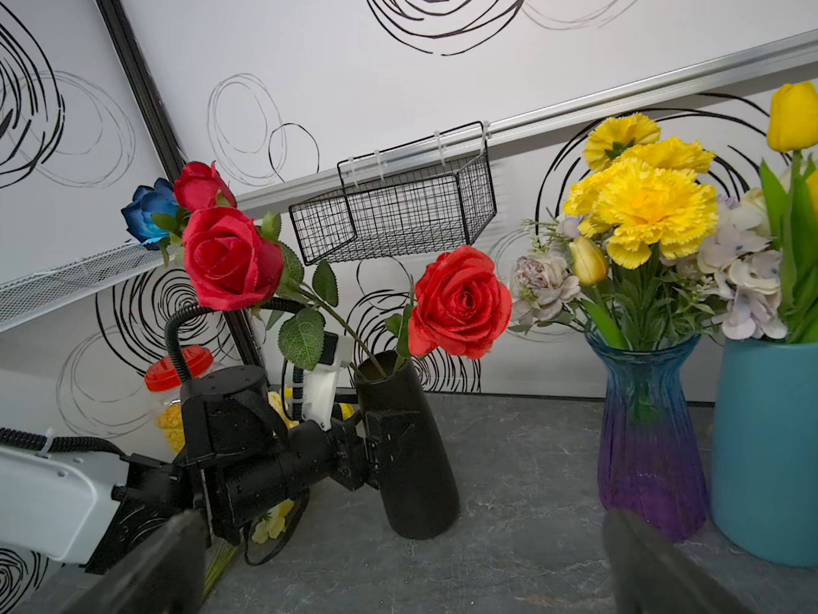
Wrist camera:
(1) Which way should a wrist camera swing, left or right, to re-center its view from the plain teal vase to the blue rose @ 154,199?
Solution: left
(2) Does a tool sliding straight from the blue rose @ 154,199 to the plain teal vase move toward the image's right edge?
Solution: yes
